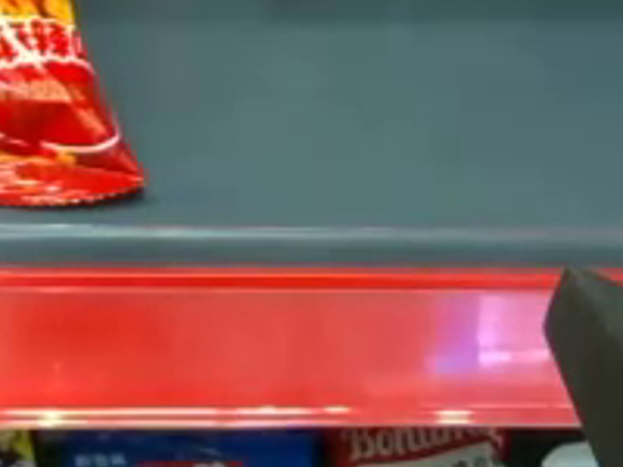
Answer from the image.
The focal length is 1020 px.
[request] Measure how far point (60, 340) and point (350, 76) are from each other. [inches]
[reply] 4.9
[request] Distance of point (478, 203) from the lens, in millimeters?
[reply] 282
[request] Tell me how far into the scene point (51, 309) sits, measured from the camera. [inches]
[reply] 9.6
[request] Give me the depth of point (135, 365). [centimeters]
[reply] 25.4
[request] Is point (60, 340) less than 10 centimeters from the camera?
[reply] Nope.
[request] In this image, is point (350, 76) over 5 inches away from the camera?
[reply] Yep.
